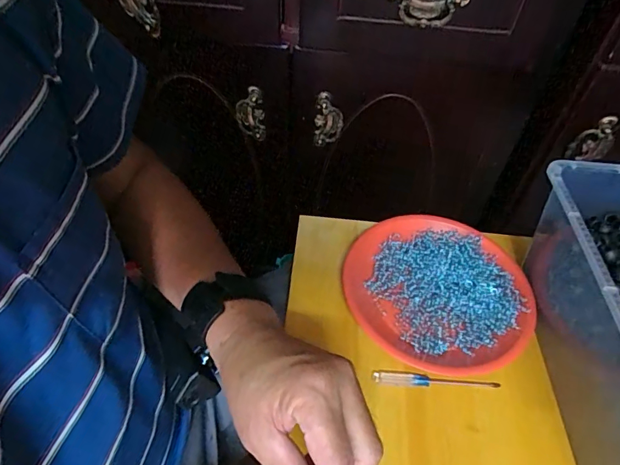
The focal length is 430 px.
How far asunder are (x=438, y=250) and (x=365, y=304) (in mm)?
109

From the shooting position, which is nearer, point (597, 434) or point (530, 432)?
point (597, 434)

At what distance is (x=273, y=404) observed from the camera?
0.859 ft

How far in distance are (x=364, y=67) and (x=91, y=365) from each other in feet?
1.55

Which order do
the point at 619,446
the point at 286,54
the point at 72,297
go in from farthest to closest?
the point at 286,54 > the point at 619,446 > the point at 72,297

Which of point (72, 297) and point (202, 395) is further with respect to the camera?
point (202, 395)

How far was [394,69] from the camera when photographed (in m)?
0.57

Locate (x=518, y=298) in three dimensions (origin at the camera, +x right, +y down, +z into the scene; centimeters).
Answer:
(22.0, 7.0, 45.6)

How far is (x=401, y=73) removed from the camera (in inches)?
22.78

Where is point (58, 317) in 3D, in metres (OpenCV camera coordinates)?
(-0.150, 0.051, 0.259)

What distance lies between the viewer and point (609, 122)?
544 millimetres

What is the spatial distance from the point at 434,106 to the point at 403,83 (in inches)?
2.32

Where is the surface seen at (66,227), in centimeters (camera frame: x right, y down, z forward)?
(-14.4, -0.3, 25.5)

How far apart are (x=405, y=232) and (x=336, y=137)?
0.698 feet

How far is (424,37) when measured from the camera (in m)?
0.53

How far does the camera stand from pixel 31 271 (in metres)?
0.23

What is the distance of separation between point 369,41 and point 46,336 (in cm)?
48.0

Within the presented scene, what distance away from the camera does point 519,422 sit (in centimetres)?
39.4

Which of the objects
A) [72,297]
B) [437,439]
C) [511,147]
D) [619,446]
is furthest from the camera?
[511,147]

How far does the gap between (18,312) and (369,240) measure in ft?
1.19

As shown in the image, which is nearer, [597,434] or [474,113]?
[597,434]

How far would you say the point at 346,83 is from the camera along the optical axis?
23.36 inches

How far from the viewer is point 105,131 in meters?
0.34
